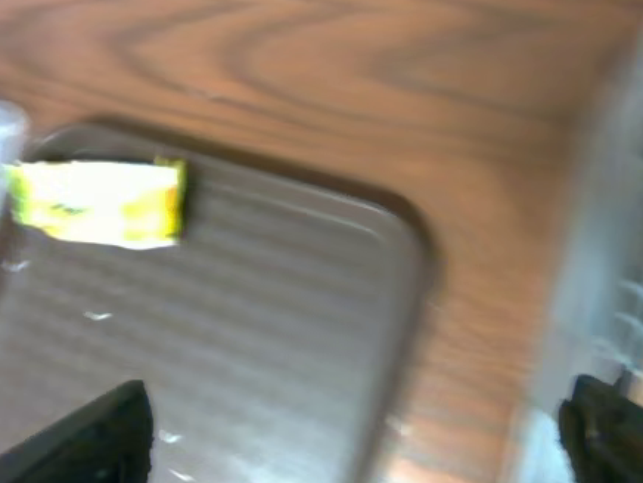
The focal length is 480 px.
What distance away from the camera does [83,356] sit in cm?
32.3

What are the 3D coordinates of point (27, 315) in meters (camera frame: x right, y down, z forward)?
(-0.203, 0.051, 0.341)

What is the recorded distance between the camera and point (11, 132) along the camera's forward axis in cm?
37.2

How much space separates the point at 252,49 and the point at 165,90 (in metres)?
0.068

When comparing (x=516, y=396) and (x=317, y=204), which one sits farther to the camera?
(x=317, y=204)

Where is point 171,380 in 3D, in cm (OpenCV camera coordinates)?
(-9.3, 8.6, 30.3)

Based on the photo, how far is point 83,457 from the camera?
0.077 m

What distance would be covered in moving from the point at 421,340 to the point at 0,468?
0.224 metres

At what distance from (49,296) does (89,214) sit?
0.207 feet

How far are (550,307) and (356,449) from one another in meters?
0.132

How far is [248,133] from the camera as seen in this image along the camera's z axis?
1.041 ft

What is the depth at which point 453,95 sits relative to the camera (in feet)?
0.926

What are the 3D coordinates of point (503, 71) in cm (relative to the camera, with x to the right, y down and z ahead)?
(10.8, -10.0, 27.6)

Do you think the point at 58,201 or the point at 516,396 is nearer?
the point at 516,396

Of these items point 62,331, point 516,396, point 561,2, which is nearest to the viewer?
point 516,396

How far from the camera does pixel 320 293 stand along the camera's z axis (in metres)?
0.285

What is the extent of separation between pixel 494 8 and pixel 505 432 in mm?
245

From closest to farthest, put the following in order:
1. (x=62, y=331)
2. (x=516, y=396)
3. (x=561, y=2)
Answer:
1. (x=516, y=396)
2. (x=561, y=2)
3. (x=62, y=331)

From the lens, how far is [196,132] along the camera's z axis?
0.328 metres

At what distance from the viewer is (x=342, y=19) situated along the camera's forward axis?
12.24 inches

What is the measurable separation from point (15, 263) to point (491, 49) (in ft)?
1.153

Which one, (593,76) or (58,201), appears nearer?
(593,76)

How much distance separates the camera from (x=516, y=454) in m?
0.243
